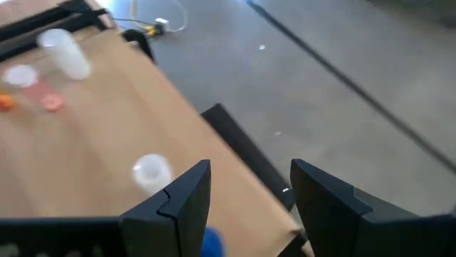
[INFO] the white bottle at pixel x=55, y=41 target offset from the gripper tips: 22.2 centimetres to the left; 5.7 centimetres up; 19.4 centimetres forward
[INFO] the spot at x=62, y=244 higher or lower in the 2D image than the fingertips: lower
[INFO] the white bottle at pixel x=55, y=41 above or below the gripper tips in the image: above
